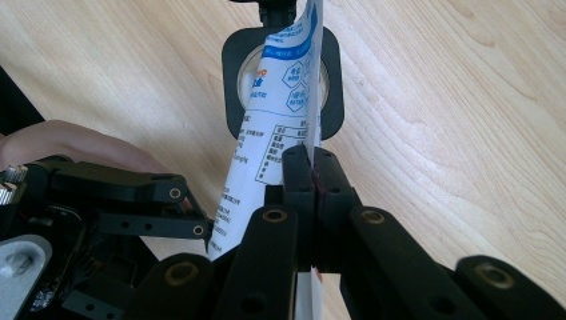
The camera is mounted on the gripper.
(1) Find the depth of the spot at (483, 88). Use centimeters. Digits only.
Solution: 26.5
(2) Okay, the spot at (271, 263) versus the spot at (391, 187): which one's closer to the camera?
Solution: spot at (271, 263)
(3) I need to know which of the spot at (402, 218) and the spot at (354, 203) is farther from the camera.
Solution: spot at (402, 218)
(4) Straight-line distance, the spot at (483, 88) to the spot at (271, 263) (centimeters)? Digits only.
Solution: 29.3
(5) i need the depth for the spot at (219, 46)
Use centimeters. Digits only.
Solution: 25.9
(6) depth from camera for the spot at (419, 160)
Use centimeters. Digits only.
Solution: 26.5
